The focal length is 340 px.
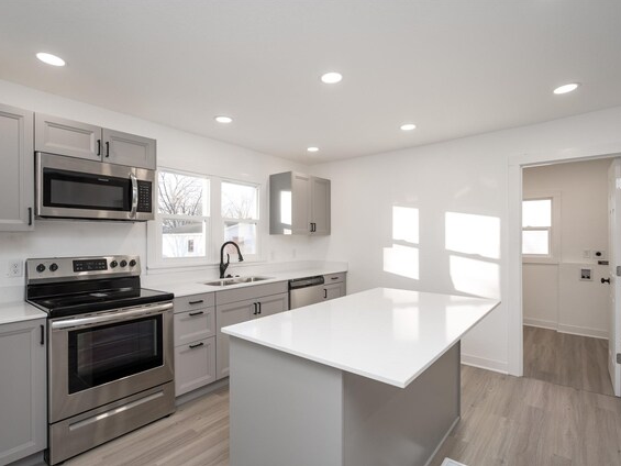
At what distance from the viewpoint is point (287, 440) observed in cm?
150

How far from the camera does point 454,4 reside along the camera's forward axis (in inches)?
62.3

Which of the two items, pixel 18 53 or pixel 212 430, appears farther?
pixel 212 430

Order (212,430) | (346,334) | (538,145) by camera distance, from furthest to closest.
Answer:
1. (538,145)
2. (212,430)
3. (346,334)

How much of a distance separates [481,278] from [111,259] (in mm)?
3527

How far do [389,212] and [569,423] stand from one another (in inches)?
102

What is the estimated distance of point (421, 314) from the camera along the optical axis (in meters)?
2.03

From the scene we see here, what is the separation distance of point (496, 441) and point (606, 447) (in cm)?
67

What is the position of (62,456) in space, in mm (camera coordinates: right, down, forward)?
(-1499, 1350, 2025)

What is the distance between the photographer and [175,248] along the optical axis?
3.36 meters

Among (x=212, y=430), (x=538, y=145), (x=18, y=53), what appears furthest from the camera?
(x=538, y=145)

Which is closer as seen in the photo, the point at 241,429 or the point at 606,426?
the point at 241,429

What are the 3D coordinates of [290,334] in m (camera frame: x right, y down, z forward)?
(-0.09, 0.49, 1.62)

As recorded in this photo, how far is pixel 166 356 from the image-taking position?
2.56 metres

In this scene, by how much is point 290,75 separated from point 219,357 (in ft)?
7.84

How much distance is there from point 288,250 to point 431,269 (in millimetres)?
1862

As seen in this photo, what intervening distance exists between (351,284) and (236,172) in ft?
6.92

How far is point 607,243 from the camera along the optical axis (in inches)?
174

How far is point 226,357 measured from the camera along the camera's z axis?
121 inches

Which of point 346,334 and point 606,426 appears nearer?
point 346,334

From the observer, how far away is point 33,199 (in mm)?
2186

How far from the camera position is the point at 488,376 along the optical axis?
3343 millimetres

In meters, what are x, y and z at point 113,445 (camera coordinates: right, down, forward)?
(-1.30, 1.40, 2.22)
